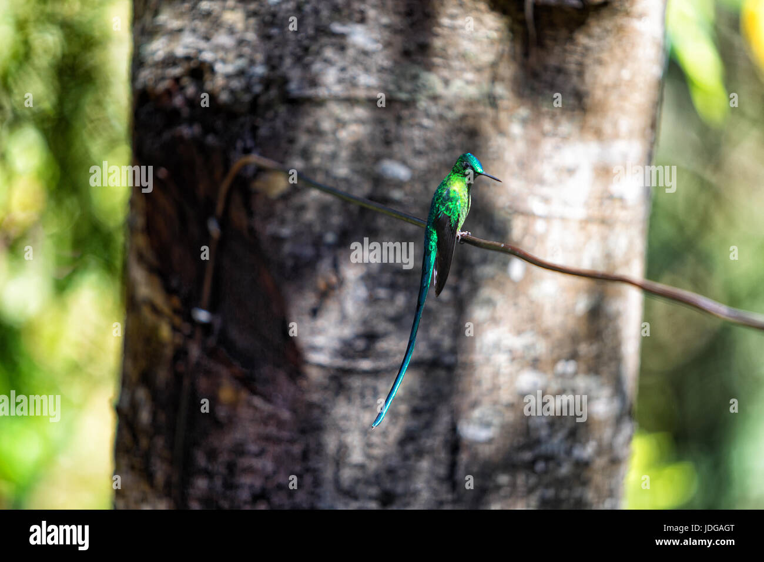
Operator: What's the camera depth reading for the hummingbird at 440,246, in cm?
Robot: 51
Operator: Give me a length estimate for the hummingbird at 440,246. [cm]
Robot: 17
